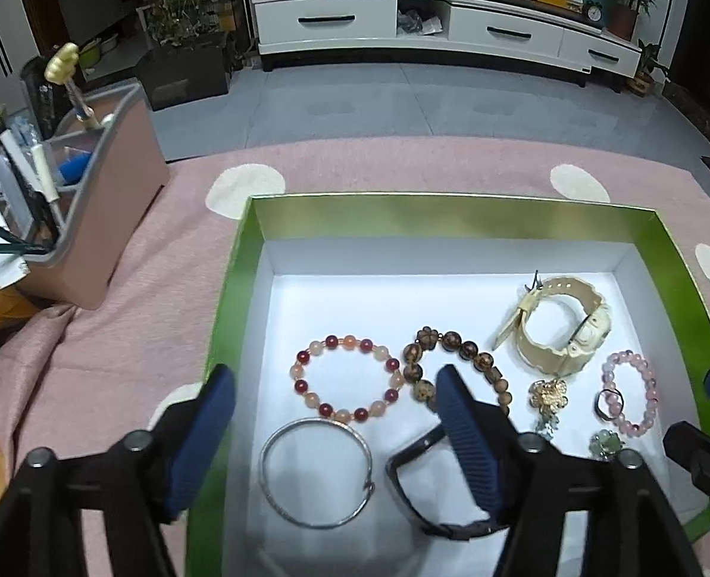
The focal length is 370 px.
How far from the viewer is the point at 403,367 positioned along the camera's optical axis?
21.1cm

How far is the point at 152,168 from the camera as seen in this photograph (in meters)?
0.28

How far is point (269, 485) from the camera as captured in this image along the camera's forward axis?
0.554ft

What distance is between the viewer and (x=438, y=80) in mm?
1375

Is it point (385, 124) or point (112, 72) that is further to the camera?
point (112, 72)

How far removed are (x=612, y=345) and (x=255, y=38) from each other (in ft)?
5.71

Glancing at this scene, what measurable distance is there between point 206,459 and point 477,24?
70.29 inches

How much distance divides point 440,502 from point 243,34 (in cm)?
184.3

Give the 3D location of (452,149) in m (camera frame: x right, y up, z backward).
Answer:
(0.096, 0.134, -0.328)

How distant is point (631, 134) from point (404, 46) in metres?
1.16

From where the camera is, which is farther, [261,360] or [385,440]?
[261,360]

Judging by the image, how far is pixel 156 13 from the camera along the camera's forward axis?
42.88 inches

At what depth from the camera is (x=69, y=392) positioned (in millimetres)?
191

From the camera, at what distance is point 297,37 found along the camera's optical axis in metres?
1.29

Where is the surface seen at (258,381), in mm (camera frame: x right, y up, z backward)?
(-54, -54, -199)

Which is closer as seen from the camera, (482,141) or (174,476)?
(174,476)

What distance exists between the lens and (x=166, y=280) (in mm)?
246
